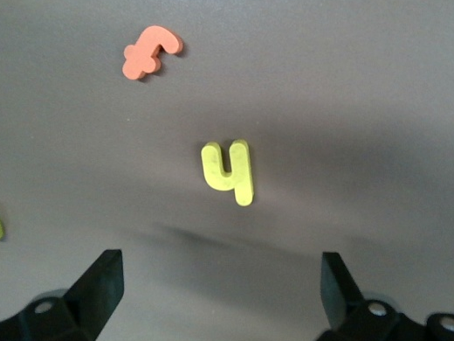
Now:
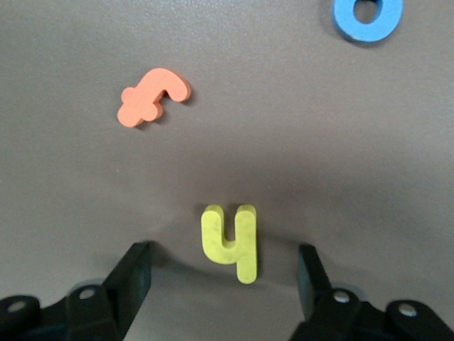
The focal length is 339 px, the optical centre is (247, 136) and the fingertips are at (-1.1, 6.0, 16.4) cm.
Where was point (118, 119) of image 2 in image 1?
[123, 74]
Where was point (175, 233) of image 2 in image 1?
[181, 169]
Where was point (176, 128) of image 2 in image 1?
[173, 78]
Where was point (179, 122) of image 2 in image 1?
[175, 73]
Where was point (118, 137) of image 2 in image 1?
[125, 90]
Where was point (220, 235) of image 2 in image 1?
[218, 166]
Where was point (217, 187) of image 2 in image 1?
[214, 127]
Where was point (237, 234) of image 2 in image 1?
[232, 164]
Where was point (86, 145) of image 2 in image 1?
[99, 100]
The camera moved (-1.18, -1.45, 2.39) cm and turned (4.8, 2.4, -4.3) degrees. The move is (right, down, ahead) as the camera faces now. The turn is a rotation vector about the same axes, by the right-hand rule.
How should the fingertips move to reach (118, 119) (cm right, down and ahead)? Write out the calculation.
Match in image 1: (123, 74)
Lens distortion: small
Corrected for the turn = (123, 74) rotated by (-4.8, -2.4, 4.3) degrees = (112, 93)
Shift in y = 93 - 119 = -26 px
Pixels from centre = 93 - 136 = -43 px
Depth = (focal length * move down - pixels from centre * move ahead) / shift = (339 * (-1.45) - (-43) * 2.39) / (-26) = (-491.55 - (-102.77)) / (-26) = -388.78 / (-26) = 15.0 cm
Right of the camera = (x - centre x) * depth / focal length = (118 - 247) * 15.0 / 339 = -5.7 cm
Down from the camera = (y - centre y) * depth / focal length = (119 - 136) * 15.0 / 339 = -0.8 cm
From the fingertips = (right, down, depth) - fingertips = (-5.7, -0.8, 15.0) - (-1.1, 6.0, 16.4) = (-4.6, -6.8, -1.4) cm
Between the fingers? no
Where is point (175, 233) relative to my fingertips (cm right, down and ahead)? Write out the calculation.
Match in image 1: (181, 169)
Lens distortion: small
Corrected for the turn = (181, 169) rotated by (-4.8, -2.4, 4.3) degrees = (162, 193)
Shift in y = 193 - 233 = -40 px
Pixels from centre = 193 - 136 = 57 px
Depth = (focal length * move down - pixels from centre * move ahead) / shift = (339 * (-1.45) - 57 * 2.39) / (-40) = (-491.55 - 136.23) / (-40) = -627.78 / (-40) = 15.7 cm
Right of the camera = (x - centre x) * depth / focal length = (175 - 247) * 15.7 / 339 = -3.3 cm
Down from the camera = (y - centre y) * depth / focal length = (233 - 136) * 15.7 / 339 = 4.5 cm
From the fingertips = (right, down, depth) - fingertips = (-3.3, 4.5, 15.7) - (-1.1, 6.0, 16.4) = (-2.2, -1.5, -0.7) cm
Between the fingers? maybe
